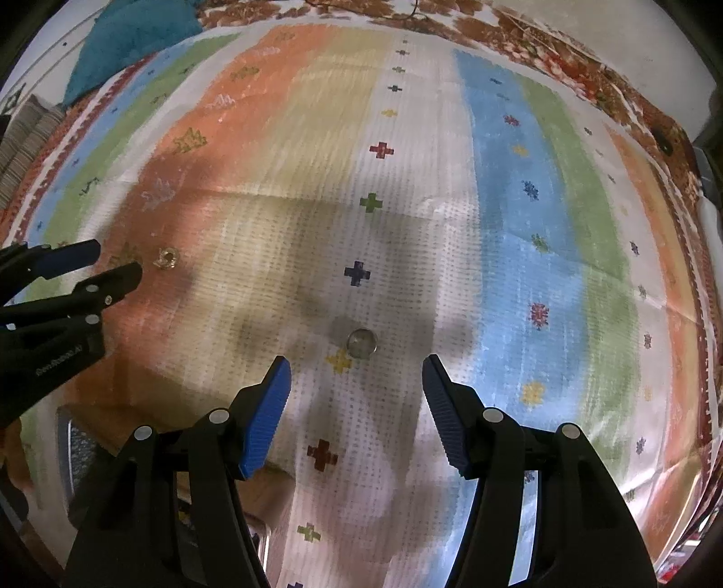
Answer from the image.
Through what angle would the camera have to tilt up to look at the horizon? 72°
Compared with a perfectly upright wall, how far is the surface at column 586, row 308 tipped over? 90°
